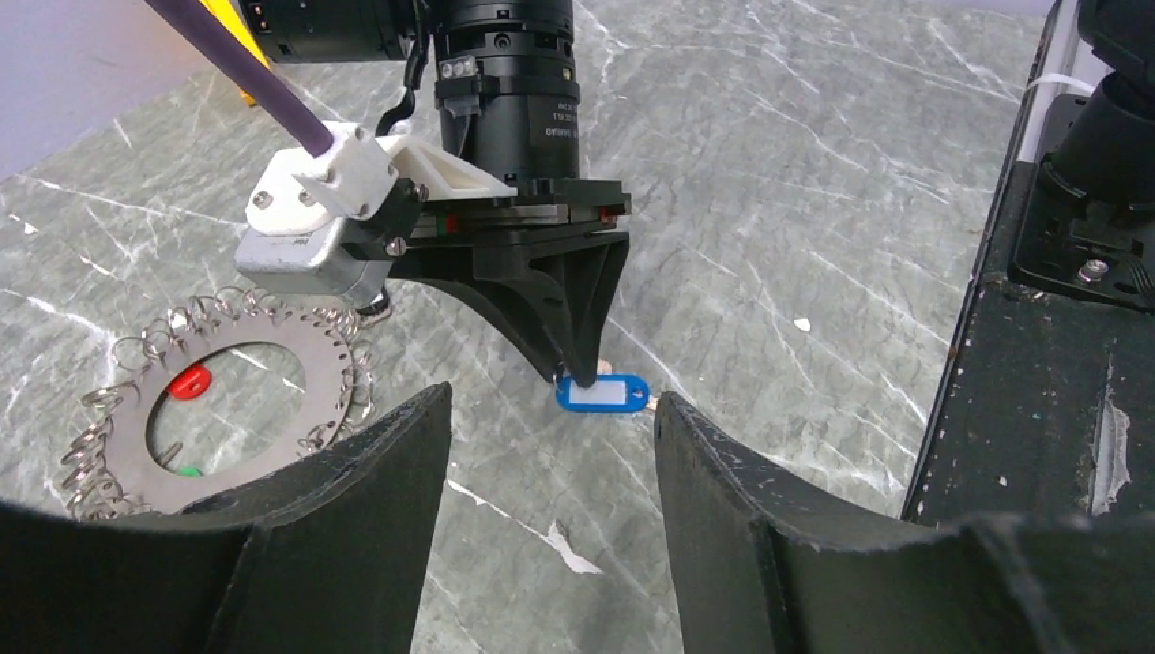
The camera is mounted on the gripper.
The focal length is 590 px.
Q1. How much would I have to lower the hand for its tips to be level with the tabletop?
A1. about 139 mm

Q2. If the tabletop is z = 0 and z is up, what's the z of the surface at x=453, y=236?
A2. about 124 mm

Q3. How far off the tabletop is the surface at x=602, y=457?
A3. about 0 mm

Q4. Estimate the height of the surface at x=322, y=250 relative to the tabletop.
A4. about 162 mm

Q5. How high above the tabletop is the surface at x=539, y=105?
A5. about 145 mm

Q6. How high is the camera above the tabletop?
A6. about 266 mm

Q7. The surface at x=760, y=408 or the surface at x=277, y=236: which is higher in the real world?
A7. the surface at x=277, y=236

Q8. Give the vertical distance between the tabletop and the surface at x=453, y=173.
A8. about 154 mm

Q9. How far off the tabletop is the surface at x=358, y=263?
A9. about 153 mm

